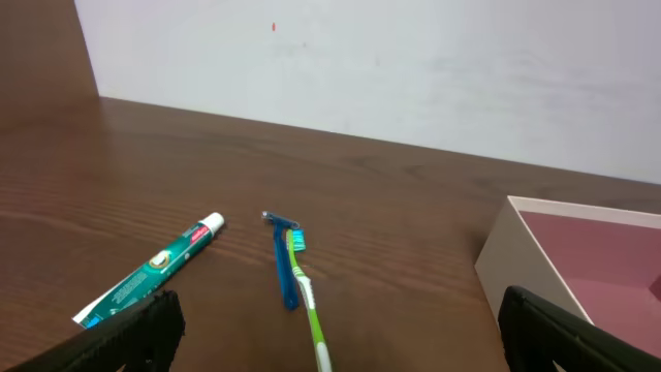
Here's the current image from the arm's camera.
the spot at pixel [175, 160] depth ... 48.1 cm.
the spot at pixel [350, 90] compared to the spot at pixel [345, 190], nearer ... The spot at pixel [345, 190].
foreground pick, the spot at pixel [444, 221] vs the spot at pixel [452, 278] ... The spot at pixel [452, 278].
